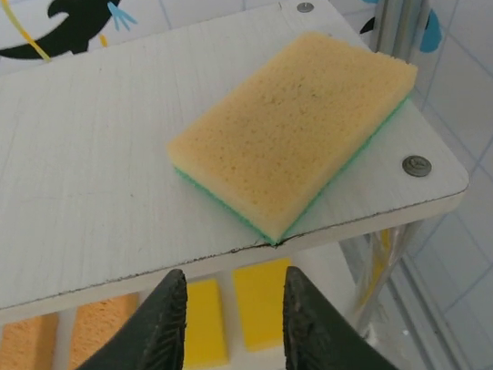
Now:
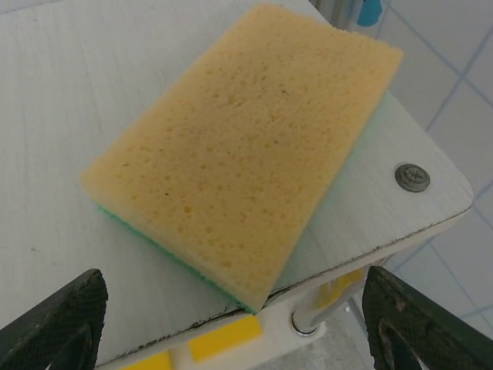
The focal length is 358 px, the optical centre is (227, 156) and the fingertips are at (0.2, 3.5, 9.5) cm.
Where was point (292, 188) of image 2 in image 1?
[308, 159]
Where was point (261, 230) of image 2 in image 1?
[281, 183]
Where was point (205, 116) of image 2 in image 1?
[253, 110]
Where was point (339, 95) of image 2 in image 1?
[356, 98]
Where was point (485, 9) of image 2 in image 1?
out of view
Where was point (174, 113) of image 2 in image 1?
[232, 108]
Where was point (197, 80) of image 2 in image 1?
[251, 86]
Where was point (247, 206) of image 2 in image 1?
[274, 168]
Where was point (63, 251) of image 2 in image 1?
[150, 198]
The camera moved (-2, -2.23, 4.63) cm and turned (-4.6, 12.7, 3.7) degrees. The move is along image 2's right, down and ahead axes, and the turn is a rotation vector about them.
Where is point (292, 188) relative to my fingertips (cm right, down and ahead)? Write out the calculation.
Same point in image 1: (308, 159)
Lens distortion: small
Without the rotation = (308, 159) rotated by (4.6, -12.7, -3.7) degrees = (227, 128)
Disparity in x = 227 − 292 = -65 px
Pixels from centre = 227 − 227 = 0 px
Depth = (focal length × move right − pixels from centre × move ahead) ÷ disparity = (358 × (-2) − 0 × 4.63) ÷ (-65) = (-716 − 0) ÷ (-65) = -716 ÷ (-65) = 11.0 cm
Right of the camera = (x − centre x) × depth ÷ focal length = (292 − 227) × 11.0 ÷ 358 = 2.0 cm
Down from the camera = (y − centre y) × depth ÷ focal length = (188 − 156) × 11.0 ÷ 358 = 1.0 cm
From the fingertips = (right, down, depth) − fingertips = (2.0, 1.0, 11.0) − (0.2, 3.5, 9.5) = (1.8, -2.5, 1.5) cm
Between the fingers? no
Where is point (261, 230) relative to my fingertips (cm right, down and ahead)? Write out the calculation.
Same point in image 1: (281, 183)
Lens distortion: small
Without the rotation = (281, 183) rotated by (4.6, -12.7, -3.7) degrees = (202, 153)
Disparity in y = 153 − 230 = -77 px
Pixels from centre = 153 − 156 = -3 px
Depth = (focal length × move down − pixels from centre × move ahead) ÷ disparity = (358 × (-2.23) − (-3) × 4.63) ÷ (-77) = (-798.34 − (-13.89)) ÷ (-77) = -784.45 ÷ (-77) = 10.2 cm
Right of the camera = (x − centre x) × depth ÷ focal length = (261 − 227) × 10.2 ÷ 358 = 1.0 cm
Down from the camera = (y − centre y) × depth ÷ focal length = (230 − 156) × 10.2 ÷ 358 = 2.1 cm
From the fingertips = (right, down, depth) − fingertips = (1.0, 2.1, 10.2) − (0.2, 3.5, 9.5) = (0.8, -1.4, 0.7) cm
Between the fingers? maybe
